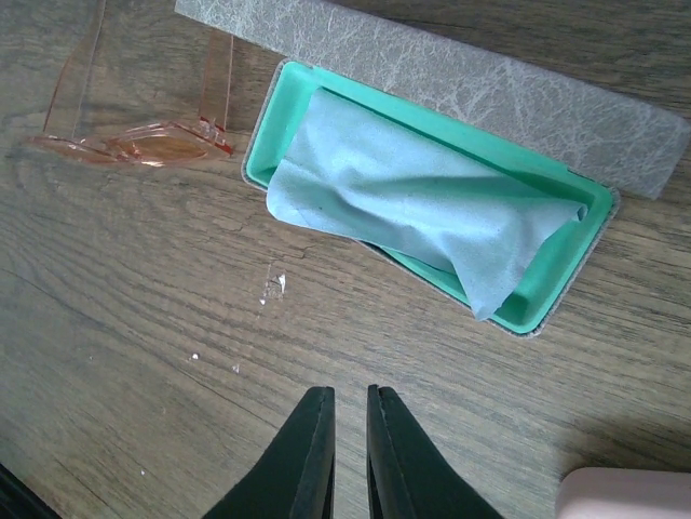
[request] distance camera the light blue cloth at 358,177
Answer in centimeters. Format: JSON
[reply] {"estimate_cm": 20.1}
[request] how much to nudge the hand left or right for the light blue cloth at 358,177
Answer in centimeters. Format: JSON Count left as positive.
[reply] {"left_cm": -0.4}
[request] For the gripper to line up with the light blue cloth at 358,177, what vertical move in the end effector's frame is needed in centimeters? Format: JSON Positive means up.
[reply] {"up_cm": 2.1}
